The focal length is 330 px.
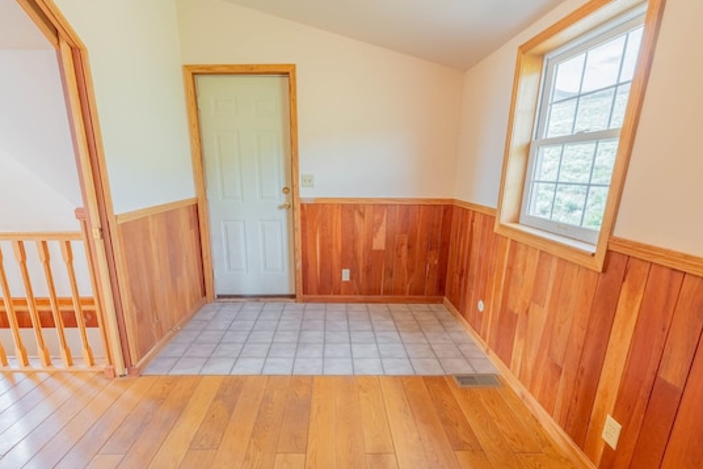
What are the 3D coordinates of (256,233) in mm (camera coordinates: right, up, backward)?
(-917, 0, -3161)

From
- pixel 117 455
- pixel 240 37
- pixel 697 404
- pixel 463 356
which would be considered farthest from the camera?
pixel 240 37

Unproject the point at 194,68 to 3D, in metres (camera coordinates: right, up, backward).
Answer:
(-1.30, 1.37, -2.78)

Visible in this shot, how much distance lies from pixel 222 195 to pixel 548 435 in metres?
2.92

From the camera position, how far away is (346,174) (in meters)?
3.03

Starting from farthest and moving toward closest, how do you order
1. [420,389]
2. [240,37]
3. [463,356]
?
[240,37]
[463,356]
[420,389]

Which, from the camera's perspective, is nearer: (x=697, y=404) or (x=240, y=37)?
(x=697, y=404)

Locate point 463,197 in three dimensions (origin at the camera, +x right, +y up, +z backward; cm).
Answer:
(94, 31, -289)

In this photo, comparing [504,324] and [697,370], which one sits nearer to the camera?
[697,370]

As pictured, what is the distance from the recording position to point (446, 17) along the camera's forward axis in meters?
2.13

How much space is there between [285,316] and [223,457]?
1486 millimetres

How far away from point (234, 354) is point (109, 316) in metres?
0.79

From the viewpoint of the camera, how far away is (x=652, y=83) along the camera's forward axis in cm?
120

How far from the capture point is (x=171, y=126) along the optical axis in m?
2.57

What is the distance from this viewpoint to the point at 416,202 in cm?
309

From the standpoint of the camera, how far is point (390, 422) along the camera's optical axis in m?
1.66

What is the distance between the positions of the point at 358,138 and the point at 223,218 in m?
1.45

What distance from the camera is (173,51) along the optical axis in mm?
2659

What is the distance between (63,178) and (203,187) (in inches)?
39.7

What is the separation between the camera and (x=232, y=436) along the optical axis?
1535mm

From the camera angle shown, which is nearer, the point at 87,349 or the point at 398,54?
the point at 87,349

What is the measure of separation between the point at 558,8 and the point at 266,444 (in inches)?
99.4

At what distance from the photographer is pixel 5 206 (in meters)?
2.60
